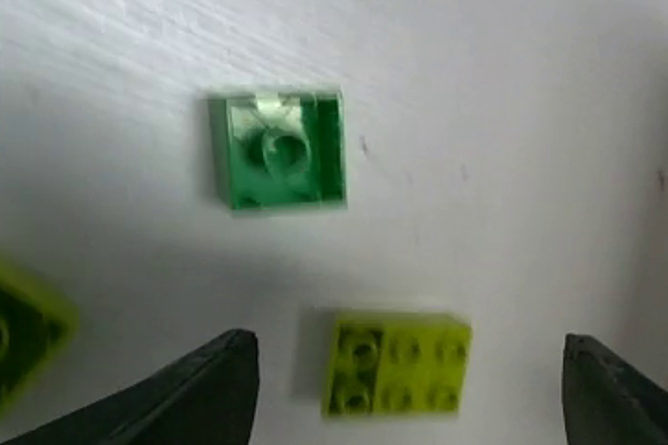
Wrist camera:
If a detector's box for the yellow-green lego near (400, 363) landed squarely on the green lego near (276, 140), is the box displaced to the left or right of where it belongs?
left

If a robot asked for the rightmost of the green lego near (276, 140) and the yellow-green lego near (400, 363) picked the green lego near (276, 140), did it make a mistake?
yes

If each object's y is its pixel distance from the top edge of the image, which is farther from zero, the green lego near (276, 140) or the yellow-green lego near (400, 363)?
the yellow-green lego

